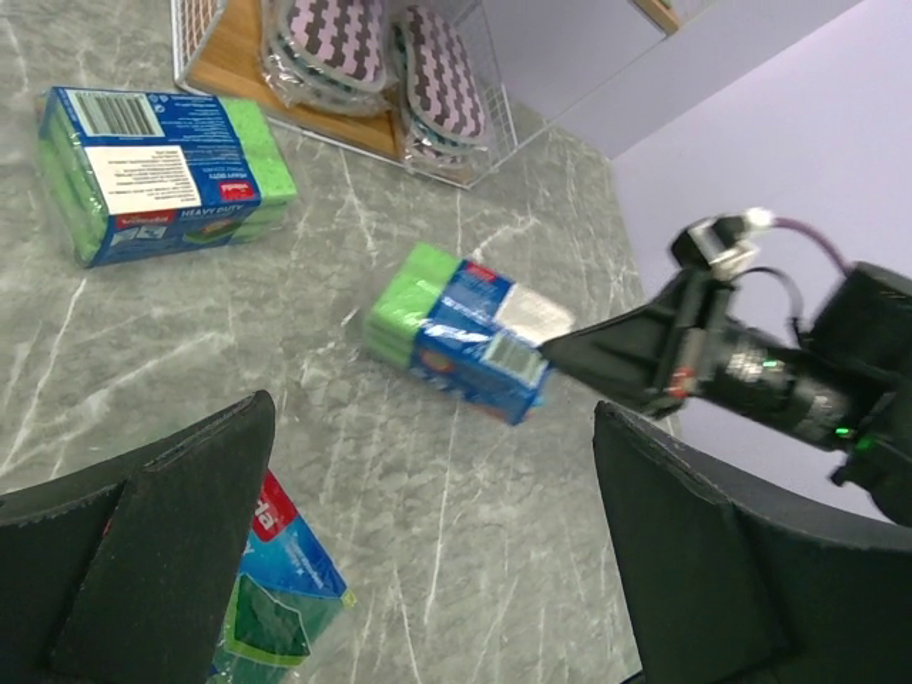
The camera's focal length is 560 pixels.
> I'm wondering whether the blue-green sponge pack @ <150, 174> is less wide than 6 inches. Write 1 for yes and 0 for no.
1
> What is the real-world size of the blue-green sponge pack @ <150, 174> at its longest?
about 5.1 inches
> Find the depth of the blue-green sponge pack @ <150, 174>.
about 11.7 inches
